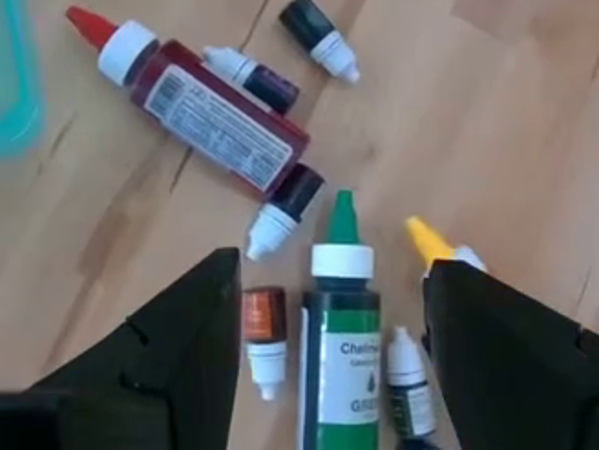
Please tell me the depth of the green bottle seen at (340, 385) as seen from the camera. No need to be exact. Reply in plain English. The estimated depth of the green bottle seen at (340, 385) from the camera is 10 in.
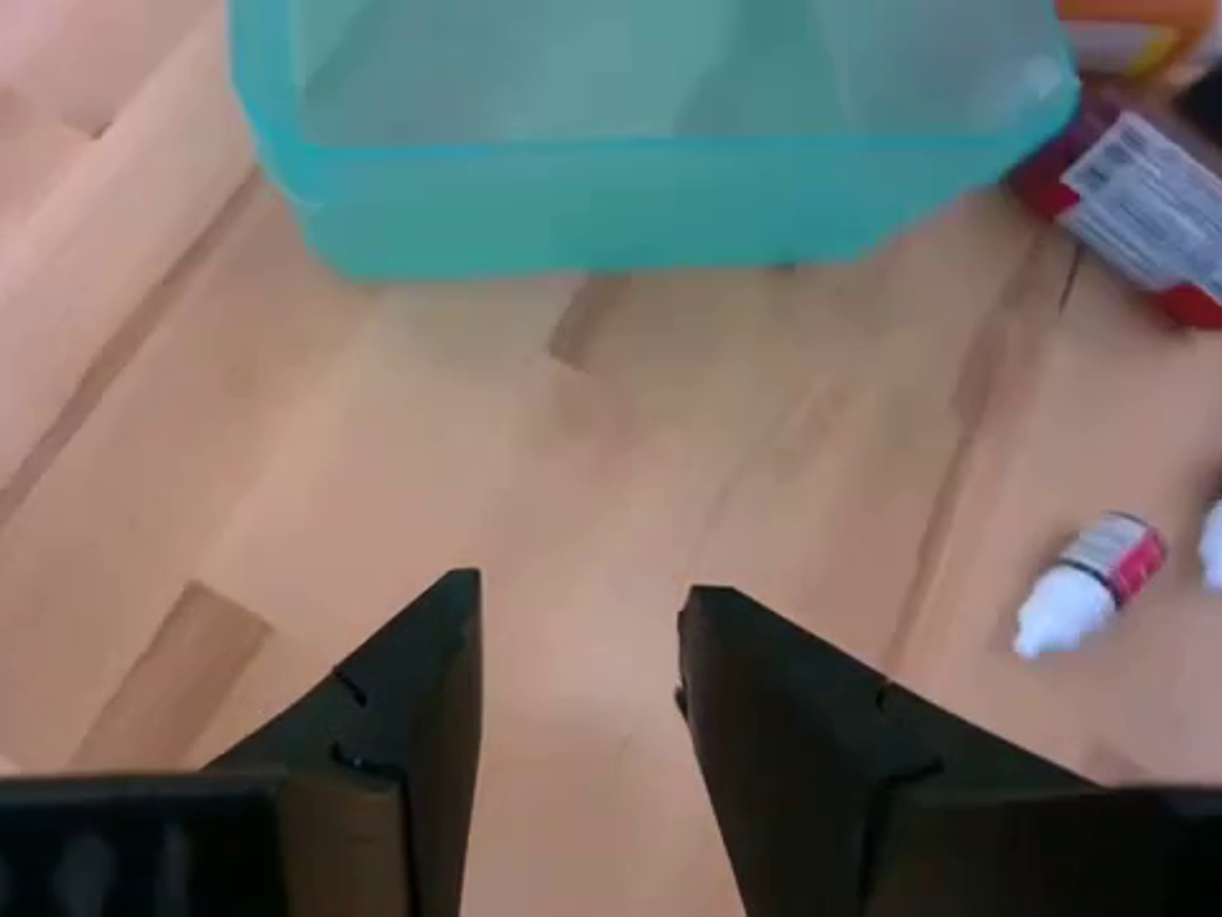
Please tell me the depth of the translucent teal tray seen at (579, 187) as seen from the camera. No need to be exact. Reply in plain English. The estimated depth of the translucent teal tray seen at (579, 187) from the camera is 7 in.
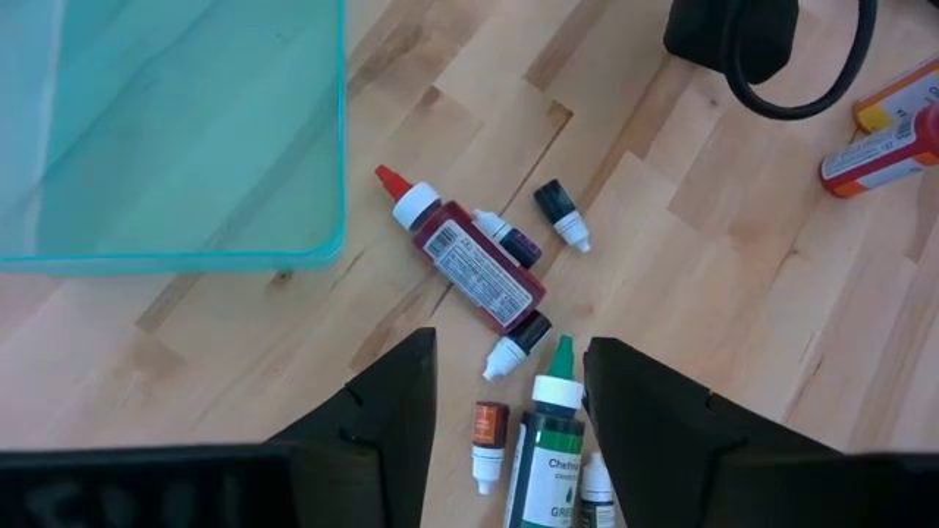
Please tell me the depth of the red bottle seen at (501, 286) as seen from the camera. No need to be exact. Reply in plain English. The estimated depth of the red bottle seen at (501, 286) from the camera is 10 in.
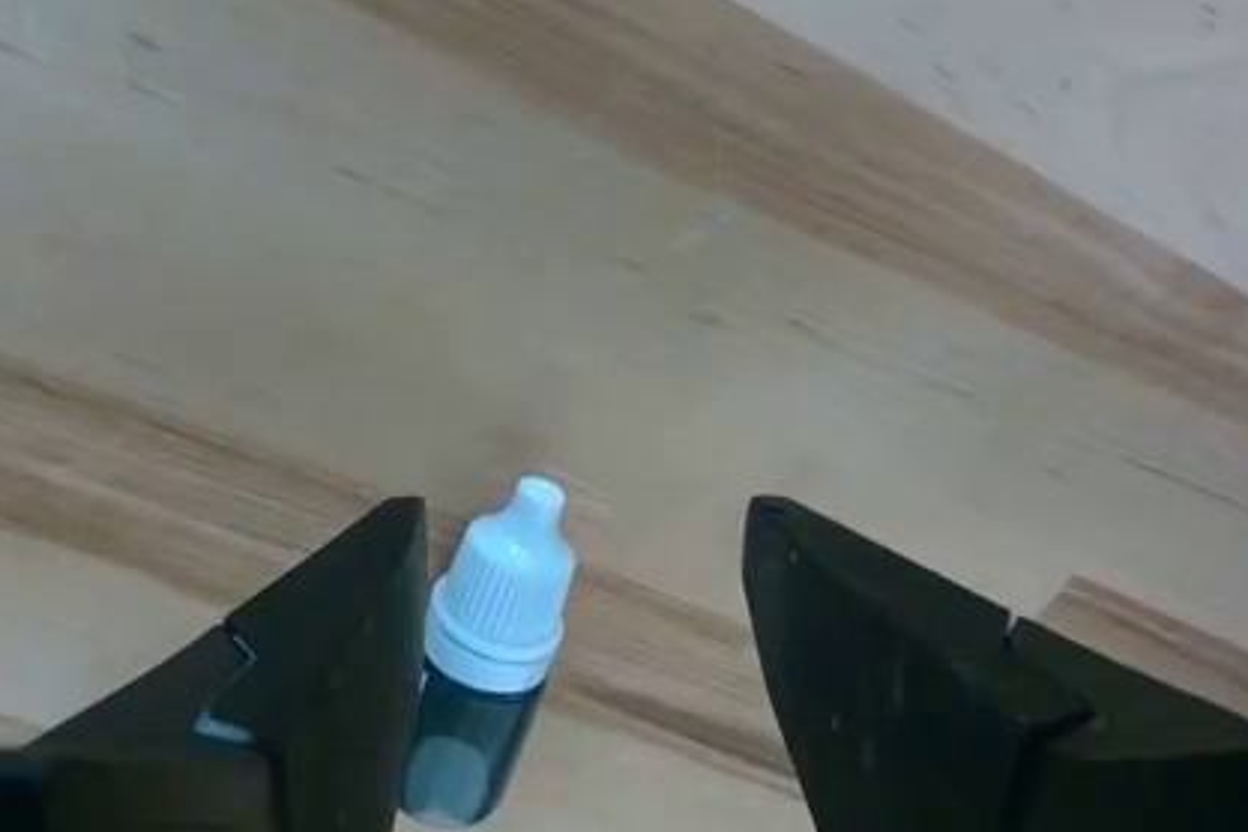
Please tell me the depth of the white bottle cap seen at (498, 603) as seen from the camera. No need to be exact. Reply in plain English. The estimated depth of the white bottle cap seen at (498, 603) from the camera is 5 in.
